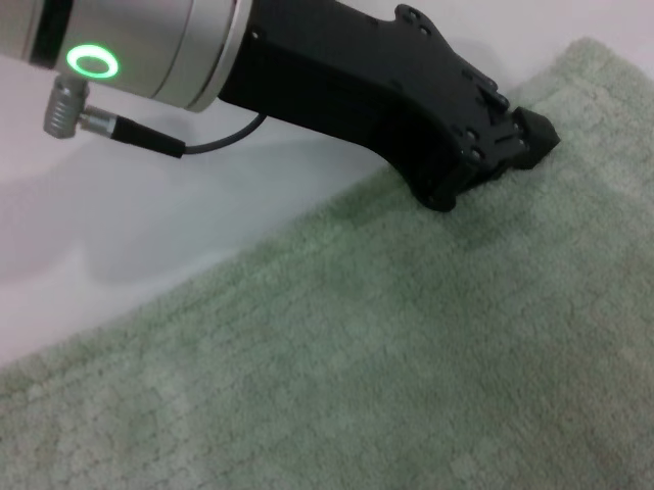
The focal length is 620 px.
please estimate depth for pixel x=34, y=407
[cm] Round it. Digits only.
24
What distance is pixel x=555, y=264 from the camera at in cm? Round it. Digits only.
25
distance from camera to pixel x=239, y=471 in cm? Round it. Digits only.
22
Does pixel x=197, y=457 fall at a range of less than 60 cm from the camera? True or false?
true
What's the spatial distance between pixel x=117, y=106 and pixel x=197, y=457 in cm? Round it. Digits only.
20
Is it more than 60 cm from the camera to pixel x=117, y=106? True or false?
false
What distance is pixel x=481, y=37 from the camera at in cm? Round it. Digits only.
33
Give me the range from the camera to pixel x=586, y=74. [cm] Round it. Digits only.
29
